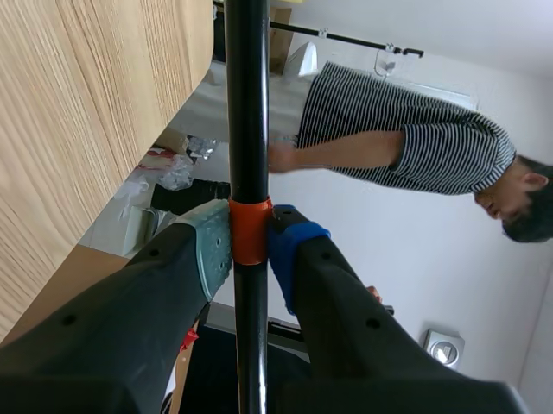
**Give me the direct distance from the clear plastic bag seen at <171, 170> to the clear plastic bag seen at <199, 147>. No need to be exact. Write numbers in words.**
twenty-one centimetres

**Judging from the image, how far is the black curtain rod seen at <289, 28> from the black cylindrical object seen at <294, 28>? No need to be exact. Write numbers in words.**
two centimetres

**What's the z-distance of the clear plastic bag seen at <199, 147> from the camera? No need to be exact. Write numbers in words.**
one hundred ninety-one centimetres

